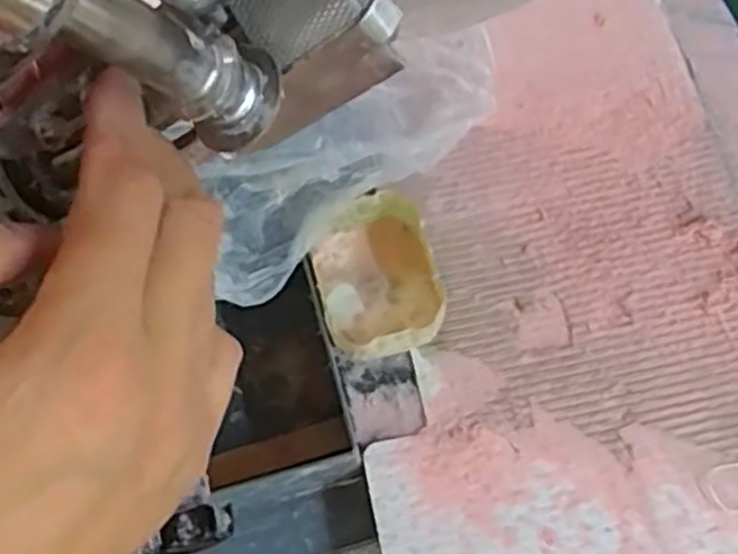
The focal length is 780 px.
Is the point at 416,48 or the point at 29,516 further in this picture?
the point at 416,48

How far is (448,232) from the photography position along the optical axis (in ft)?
1.797

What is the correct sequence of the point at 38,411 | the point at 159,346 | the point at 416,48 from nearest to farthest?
the point at 38,411
the point at 159,346
the point at 416,48

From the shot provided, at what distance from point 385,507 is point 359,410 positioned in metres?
0.063

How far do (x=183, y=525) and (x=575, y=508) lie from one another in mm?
317

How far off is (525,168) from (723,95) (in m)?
0.167

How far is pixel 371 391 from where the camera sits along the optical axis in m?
0.511

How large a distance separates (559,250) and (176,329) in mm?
397

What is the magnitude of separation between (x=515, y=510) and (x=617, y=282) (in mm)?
169

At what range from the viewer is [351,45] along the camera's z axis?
0.690ft

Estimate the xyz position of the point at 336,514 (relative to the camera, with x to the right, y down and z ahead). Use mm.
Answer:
(-22, 159, 524)

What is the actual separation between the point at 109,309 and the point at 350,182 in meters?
0.317

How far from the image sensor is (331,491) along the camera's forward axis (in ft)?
1.738

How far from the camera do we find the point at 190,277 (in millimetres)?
198

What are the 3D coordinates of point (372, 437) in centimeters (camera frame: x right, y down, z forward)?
(0.3, 10.2, 49.7)

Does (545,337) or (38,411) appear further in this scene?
(545,337)

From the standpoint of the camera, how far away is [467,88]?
53.2cm

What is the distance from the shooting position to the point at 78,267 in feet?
0.568

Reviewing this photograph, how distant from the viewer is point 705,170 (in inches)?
21.54

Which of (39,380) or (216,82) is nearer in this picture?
(39,380)

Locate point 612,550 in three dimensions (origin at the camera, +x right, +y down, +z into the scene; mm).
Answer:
(147, 165, 471)

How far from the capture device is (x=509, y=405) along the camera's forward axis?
506 millimetres

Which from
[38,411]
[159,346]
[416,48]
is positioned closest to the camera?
[38,411]
